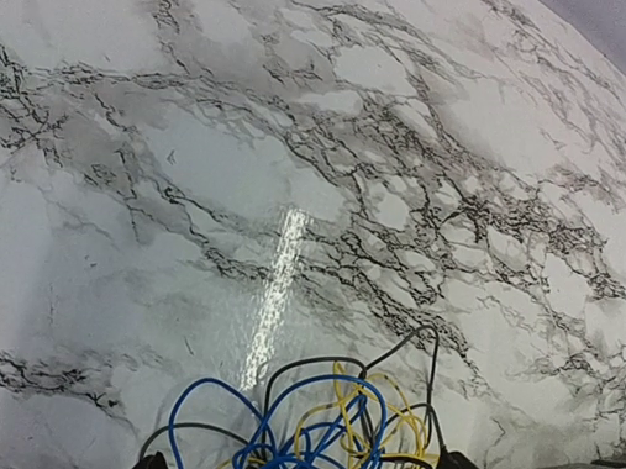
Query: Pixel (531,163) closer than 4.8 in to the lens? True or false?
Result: False.
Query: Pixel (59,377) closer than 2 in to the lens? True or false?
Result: False.
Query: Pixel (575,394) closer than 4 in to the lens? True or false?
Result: False.
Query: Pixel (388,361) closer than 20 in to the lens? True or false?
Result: True.
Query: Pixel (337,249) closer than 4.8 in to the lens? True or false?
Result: False.
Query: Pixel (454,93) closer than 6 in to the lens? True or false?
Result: False.
